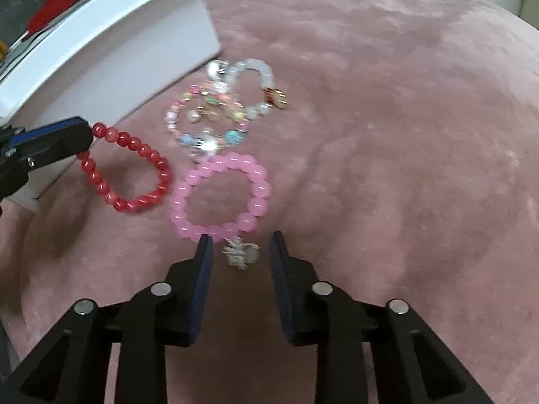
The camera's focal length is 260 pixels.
Prompt: How much jaw opening does the silver charm at (241, 253) require?
Response: 0.9in.

Prompt: what is distance between the silver charm at (241, 253) and the pink blanket at (408, 146)
Response: 4.9in.

Prompt: What distance separates the silver charm at (241, 253) from the camera?
Response: 5.9in.

